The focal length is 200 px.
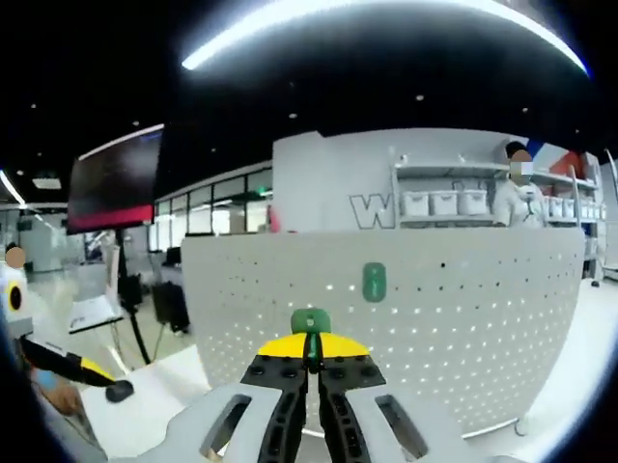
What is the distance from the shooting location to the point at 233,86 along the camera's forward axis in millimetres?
1715

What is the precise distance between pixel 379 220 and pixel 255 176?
103.22 inches

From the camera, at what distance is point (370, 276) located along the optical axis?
0.213 meters

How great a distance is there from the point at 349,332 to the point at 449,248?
5.87 inches

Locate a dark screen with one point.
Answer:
[116, 183]

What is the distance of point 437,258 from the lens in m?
0.187

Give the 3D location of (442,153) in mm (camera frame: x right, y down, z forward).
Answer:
(1749, -1143, 2182)

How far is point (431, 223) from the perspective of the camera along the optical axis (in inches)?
86.28

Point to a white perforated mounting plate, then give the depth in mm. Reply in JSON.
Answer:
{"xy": [454, 318], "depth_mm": 178}

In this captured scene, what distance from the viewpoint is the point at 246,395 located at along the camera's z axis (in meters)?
0.049

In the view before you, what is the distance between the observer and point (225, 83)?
1643mm

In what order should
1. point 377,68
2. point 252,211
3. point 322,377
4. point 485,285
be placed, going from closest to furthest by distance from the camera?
point 322,377 < point 485,285 < point 377,68 < point 252,211

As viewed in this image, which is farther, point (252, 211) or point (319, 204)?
point (252, 211)

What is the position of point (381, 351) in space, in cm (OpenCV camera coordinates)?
(8.3, 13.6, 20.9)

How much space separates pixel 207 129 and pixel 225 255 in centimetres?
313.8

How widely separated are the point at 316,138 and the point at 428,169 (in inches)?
65.29

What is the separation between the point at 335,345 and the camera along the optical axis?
89 mm

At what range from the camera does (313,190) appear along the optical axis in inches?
109.13

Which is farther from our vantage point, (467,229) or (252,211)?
(252,211)
